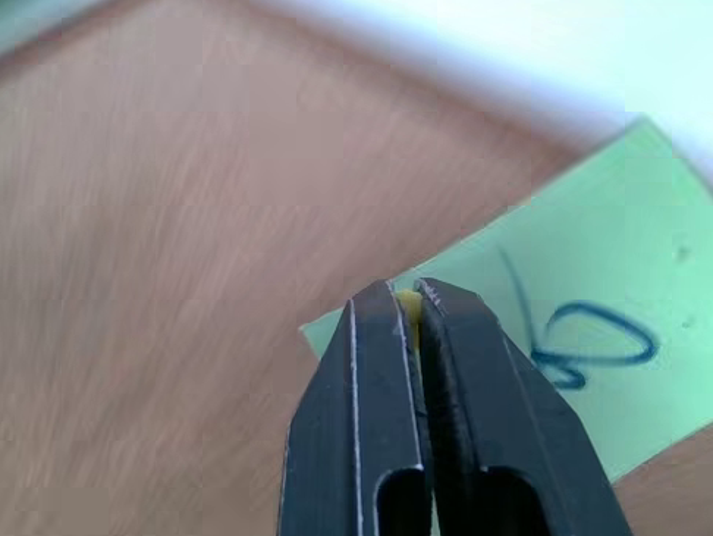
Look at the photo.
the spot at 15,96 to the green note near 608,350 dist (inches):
9.3
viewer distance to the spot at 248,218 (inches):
7.1
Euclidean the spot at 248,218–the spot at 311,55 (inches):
3.4
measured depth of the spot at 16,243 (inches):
7.1
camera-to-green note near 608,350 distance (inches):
4.4
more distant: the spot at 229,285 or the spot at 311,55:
spot at 311,55
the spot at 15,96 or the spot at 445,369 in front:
spot at 445,369
